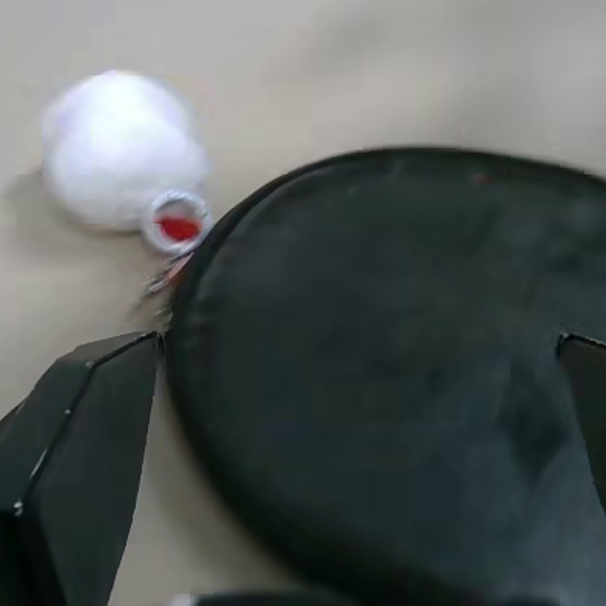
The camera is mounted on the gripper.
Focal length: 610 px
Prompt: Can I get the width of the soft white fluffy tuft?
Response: In reality, the soft white fluffy tuft is 56 mm wide.

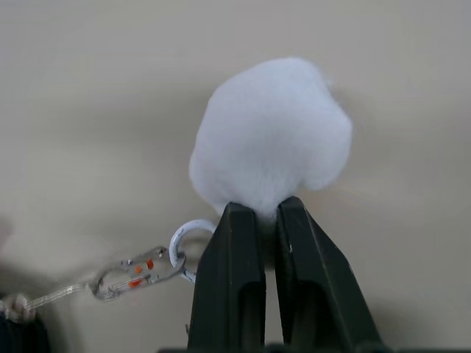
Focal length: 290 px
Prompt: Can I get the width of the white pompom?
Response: In reality, the white pompom is 51 mm wide.

